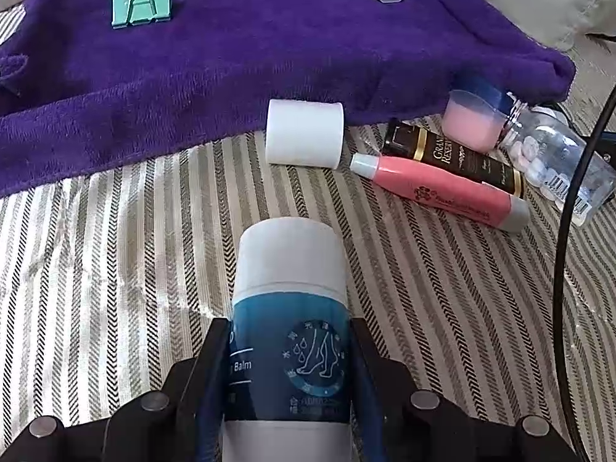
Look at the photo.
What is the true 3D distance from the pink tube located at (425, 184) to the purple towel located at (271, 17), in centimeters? 15.9
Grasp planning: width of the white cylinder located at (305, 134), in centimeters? 3.1
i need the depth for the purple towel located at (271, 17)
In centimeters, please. 22.5
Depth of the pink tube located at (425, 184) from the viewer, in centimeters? 15.3
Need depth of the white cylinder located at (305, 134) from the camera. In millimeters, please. 146
